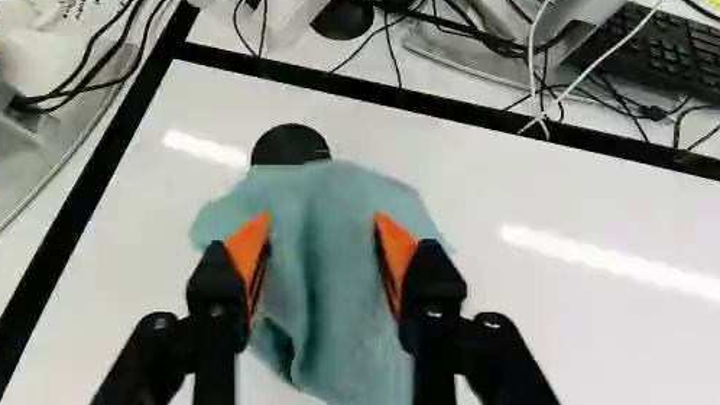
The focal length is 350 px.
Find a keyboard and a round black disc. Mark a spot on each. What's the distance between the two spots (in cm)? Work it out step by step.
Keyboard: pixel (694, 58), depth ~ 40.2 cm
Round black disc: pixel (291, 145), depth ~ 38.7 cm
Difference in the image plane ~ 49.2 cm
Depth difference = 40.2 - 38.7 = 1.5 cm
Total distance = sqrt(difference in the image plane**2 + depth difference**2) = sqrt(49.2**2 + 1.5**2) = 49.2 cm
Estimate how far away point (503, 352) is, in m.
0.107
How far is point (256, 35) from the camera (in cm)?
41.1
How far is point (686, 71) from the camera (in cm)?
38.7
